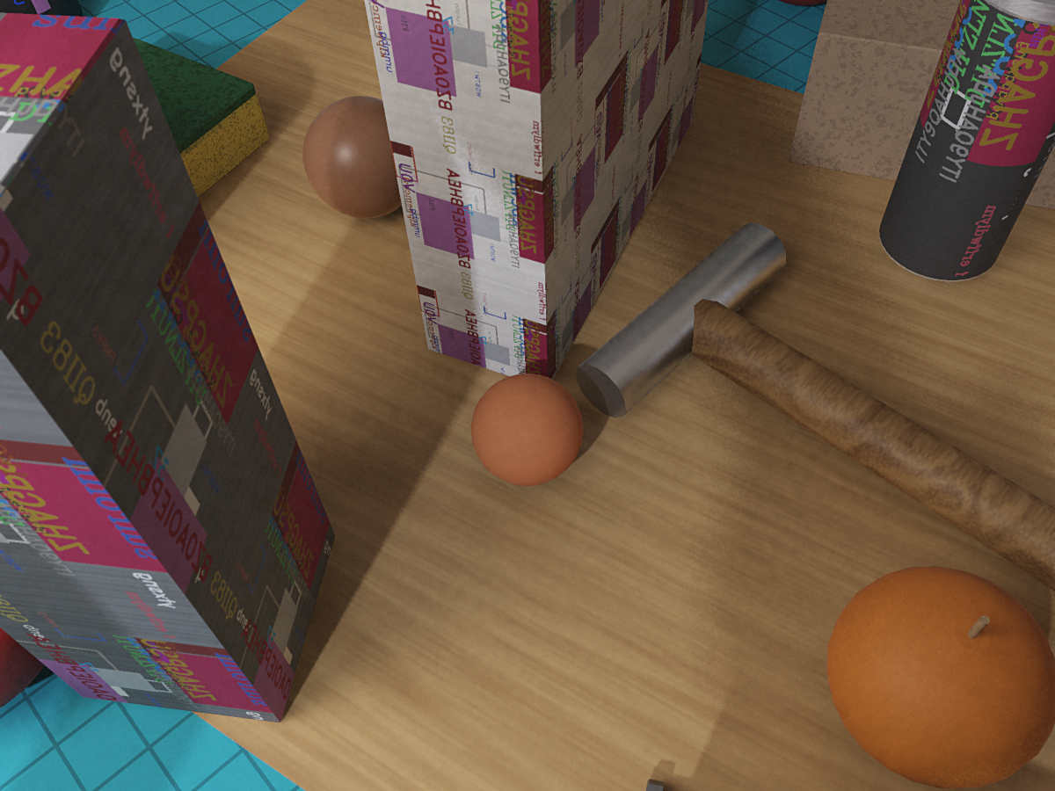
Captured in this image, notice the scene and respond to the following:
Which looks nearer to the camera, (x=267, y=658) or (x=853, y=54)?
(x=267, y=658)

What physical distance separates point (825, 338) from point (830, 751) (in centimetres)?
17.8

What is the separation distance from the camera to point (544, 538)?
35.4 centimetres

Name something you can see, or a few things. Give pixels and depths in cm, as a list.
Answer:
- ball (527,429): 33.7 cm

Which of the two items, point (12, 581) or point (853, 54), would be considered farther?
point (853, 54)

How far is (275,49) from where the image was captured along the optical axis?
55.7cm

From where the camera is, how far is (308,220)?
18.31 inches

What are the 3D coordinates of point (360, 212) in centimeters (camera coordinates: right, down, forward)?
(-7.8, -8.6, 44.1)

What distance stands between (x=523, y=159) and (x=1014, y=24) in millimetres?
181

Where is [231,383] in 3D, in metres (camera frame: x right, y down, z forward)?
(-0.080, -0.003, 0.252)

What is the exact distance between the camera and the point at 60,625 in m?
0.266

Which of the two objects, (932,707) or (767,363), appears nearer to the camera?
(932,707)

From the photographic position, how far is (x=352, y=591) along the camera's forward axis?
13.50 inches

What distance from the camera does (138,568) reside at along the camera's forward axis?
0.740 feet

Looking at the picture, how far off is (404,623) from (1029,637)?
0.199m

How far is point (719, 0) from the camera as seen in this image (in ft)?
1.889

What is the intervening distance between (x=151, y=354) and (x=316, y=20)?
16.90 inches

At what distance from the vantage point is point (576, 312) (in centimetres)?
40.0
